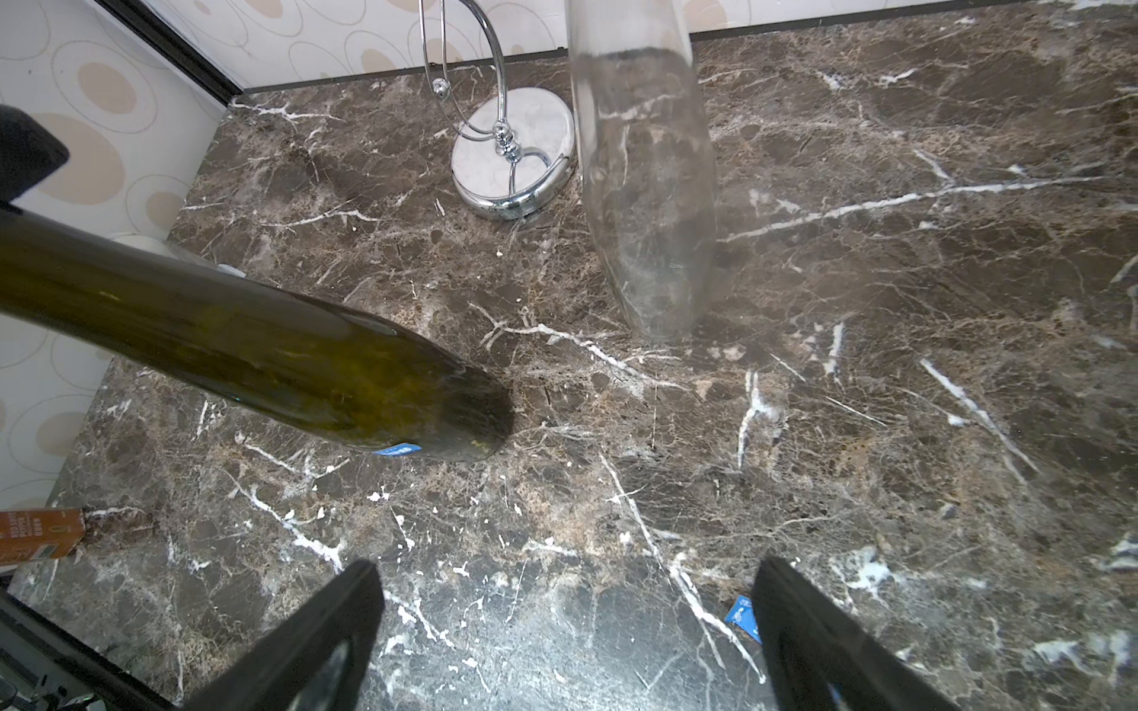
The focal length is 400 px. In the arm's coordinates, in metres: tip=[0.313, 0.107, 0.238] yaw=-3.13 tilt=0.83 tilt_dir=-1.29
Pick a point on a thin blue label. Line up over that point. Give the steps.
Thin blue label: pixel (741, 615)
Spot straight below the gripper: (655, 525)
Error right in the image ≈ 0.054 m
Error up in the image ≈ -0.053 m
Image right, in the arm's axes = (cos(yaw), sin(yaw)) = (cos(-3.13), sin(-3.13)) = (-1.000, -0.012)
Image up, in the arm's axes = (-sin(yaw), cos(yaw)) = (0.012, -1.000)
Move = error right × image right + error up × image up = 0.054 × (-1.000, -0.012) + (-0.053) × (0.012, -1.000) = (-0.055, 0.052) m
New position = tip + move = (0.313, 0.107) + (-0.055, 0.052) = (0.258, 0.159) m
Length of the move = √((-0.055)² + 0.052²) = 0.076 m
Lined up to begin with (within 0.02 m)? 0.076 ≥ 0.02, so no
